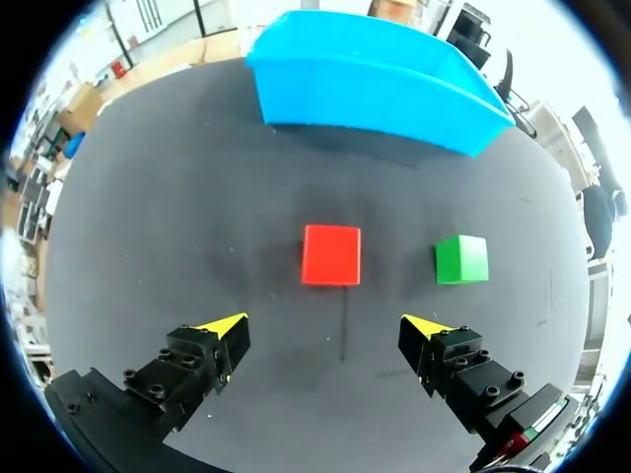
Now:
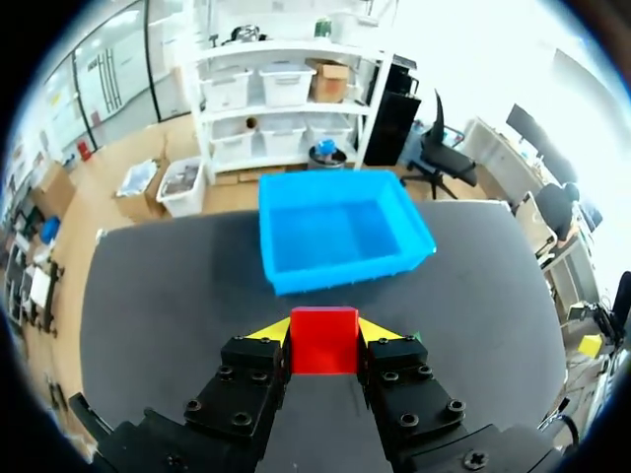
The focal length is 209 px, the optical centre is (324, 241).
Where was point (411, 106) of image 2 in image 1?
[480, 56]
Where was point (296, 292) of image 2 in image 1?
[292, 122]
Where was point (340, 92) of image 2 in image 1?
[405, 18]
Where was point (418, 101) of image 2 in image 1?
[488, 55]
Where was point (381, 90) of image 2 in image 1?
[448, 28]
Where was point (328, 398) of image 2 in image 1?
[288, 313]
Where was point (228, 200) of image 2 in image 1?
hidden
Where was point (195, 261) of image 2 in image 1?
[181, 98]
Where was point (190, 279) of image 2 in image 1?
[167, 114]
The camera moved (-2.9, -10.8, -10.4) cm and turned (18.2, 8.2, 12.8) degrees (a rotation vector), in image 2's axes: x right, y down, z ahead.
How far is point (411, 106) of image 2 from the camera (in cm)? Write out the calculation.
Same point in image 1: (480, 56)
Lens distortion: too large to triangulate
Estimated depth: about 122.6 cm
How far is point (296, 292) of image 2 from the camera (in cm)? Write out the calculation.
Same point in image 1: (292, 122)
Lens distortion: too large to triangulate
Estimated depth: about 27.6 cm
